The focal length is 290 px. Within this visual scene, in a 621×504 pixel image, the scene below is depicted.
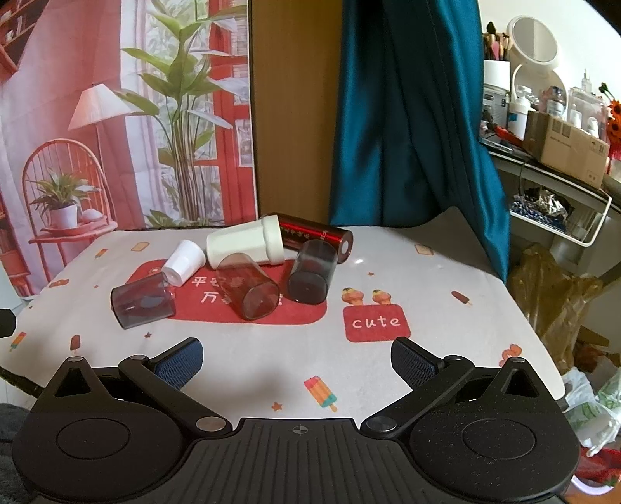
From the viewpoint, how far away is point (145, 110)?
0.668 meters

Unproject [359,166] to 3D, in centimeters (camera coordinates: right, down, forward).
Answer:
(13.5, -22.4, 58.8)

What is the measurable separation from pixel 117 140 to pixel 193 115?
25.9 centimetres

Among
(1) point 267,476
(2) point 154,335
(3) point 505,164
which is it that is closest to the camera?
(1) point 267,476

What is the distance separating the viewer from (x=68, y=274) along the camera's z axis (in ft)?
1.706

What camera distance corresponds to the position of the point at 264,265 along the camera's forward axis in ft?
1.773

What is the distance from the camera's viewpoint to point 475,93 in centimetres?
35.0

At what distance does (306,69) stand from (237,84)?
23.3 cm

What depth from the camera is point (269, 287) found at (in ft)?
1.306

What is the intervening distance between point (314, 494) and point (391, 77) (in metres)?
0.597

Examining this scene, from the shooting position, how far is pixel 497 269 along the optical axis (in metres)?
0.466

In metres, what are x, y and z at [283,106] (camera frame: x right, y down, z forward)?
(-0.034, -0.418, 0.652)

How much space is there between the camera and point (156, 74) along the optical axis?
61.5 centimetres

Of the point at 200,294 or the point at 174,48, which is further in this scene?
the point at 174,48

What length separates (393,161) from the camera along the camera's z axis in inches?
21.61

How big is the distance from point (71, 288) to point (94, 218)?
1.509ft

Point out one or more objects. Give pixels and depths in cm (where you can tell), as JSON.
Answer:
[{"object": "tablecloth", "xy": [248, 372], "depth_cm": 33.6}, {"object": "large white cup", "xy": [247, 244], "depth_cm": 49.0}, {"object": "red cylinder", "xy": [316, 237]}]
